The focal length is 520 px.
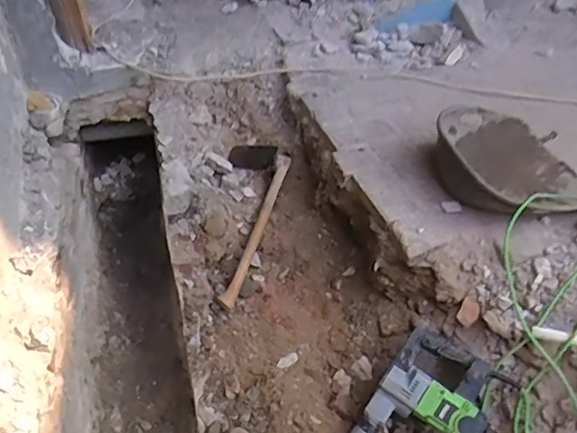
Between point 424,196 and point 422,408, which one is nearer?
point 422,408

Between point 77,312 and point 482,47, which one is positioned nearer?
point 77,312

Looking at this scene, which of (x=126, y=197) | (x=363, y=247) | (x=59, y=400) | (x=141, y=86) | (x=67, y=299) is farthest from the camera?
(x=126, y=197)

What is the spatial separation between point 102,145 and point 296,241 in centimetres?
109.7

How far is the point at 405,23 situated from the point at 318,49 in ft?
1.24

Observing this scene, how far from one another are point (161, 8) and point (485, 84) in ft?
4.67

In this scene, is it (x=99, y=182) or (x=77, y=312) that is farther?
(x=99, y=182)

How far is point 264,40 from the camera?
2.11 m

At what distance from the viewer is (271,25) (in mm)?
2172

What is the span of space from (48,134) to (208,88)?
0.62 metres

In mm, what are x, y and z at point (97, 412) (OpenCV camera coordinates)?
(-539, 553, 1449)

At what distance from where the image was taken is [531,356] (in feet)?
4.20

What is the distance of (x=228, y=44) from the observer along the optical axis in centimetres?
209.7

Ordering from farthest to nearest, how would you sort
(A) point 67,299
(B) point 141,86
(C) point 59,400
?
(B) point 141,86 → (A) point 67,299 → (C) point 59,400

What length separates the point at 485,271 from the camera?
1355mm

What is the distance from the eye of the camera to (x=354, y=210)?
5.123 feet

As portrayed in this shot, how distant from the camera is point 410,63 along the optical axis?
2113 mm

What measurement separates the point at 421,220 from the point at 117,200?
4.266ft

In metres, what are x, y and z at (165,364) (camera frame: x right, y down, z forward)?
(-0.386, 0.464, 1.627)

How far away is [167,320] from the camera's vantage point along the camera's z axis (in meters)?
1.73

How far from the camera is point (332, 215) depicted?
1674 mm

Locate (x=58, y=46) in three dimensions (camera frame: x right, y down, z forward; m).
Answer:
(-0.794, -0.588, 1.760)

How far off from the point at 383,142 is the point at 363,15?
735 millimetres
